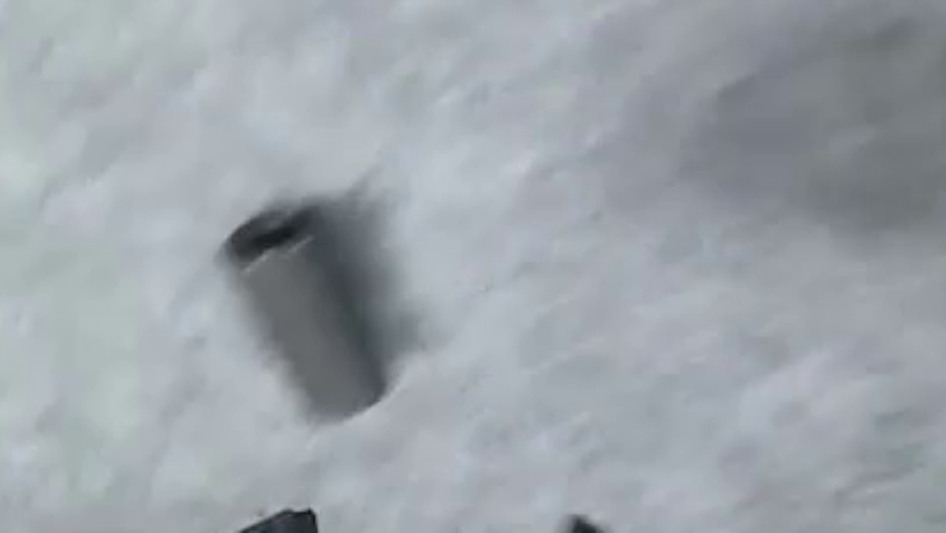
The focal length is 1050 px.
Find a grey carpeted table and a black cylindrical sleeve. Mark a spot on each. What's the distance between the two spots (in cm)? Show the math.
Grey carpeted table: at (755, 26), depth ≈ 15.4 cm
Black cylindrical sleeve: at (309, 307), depth ≈ 16.9 cm
Difference in the image plane ≈ 7.7 cm
Depth difference = 16.9 - 15.4 = 1.5 cm
Total distance = √(difference in the image plane² + depth difference²) = √(7.7² + 1.5²) = 7.8 cm
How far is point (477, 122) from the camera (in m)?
0.165
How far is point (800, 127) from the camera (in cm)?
16.2
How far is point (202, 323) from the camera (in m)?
0.191
